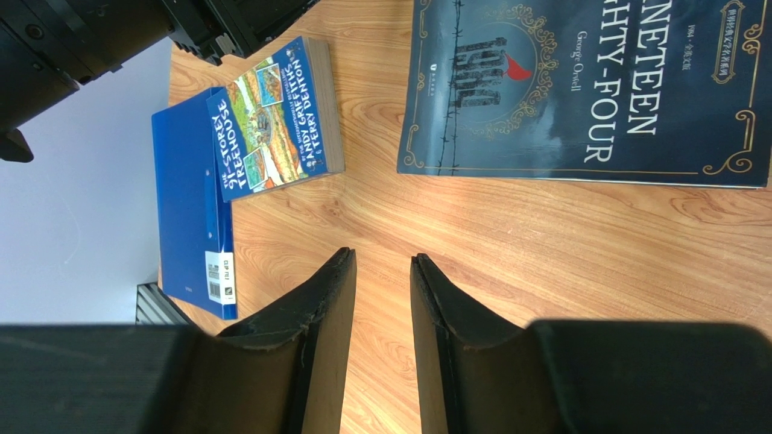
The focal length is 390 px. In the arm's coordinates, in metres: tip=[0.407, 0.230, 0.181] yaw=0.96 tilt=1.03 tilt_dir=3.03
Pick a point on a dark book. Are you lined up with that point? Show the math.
Dark book: pixel (589, 81)
Spot straight below the gripper: (524, 234)
Gap right in the image: about 0.046 m
Gap up in the image: about 0.093 m
Image right, in the arm's axes = (cos(yaw), sin(yaw)) = (cos(0.96), sin(0.96)) = (0.574, 0.819)
Image up, in the arm's axes = (-sin(yaw), cos(yaw)) = (-0.819, 0.574)
Move = gap right * image right + gap up * image up = 0.046 * (0.574, 0.819) + 0.093 * (-0.819, 0.574) = (-0.050, 0.091) m
New position = tip + move = (0.407, 0.230) + (-0.050, 0.091) = (0.357, 0.321) m
Length of the move = sqrt((-0.050)^2 + 0.091^2) = 0.104 m
Lined up (within 0.02 m)? 0.104 >= 0.02, so no
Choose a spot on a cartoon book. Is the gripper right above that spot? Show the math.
Cartoon book: pixel (272, 117)
Spot straight below the gripper: (524, 234)
Gap right in the image: about -0.257 m
Gap up in the image: about 0.116 m
Image right, in the arm's axes = (cos(yaw), sin(yaw)) = (cos(0.96), sin(0.96)) = (0.574, 0.819)
Image up, in the arm's axes = (-sin(yaw), cos(yaw)) = (-0.819, 0.574)
Move = gap right * image right + gap up * image up = -0.257 * (0.574, 0.819) + 0.116 * (-0.819, 0.574) = (-0.243, -0.144) m
New position = tip + move = (0.407, 0.230) + (-0.243, -0.144) = (0.164, 0.086) m
Length of the move = sqrt((-0.243)^2 + (-0.144)^2) = 0.282 m
Lined up (within 0.02 m)? 0.282 >= 0.02, so no
